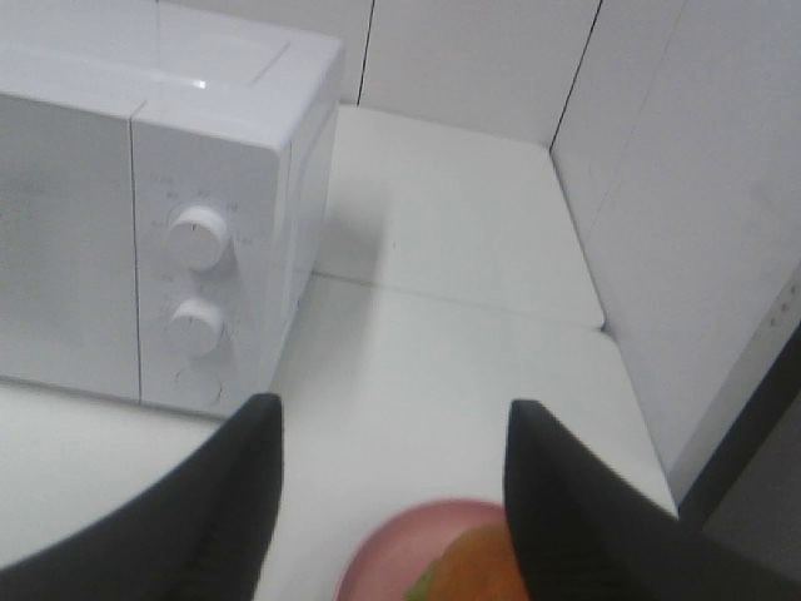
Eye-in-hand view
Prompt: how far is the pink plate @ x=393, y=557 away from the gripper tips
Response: Around 339 millimeters to the pink plate @ x=393, y=557.

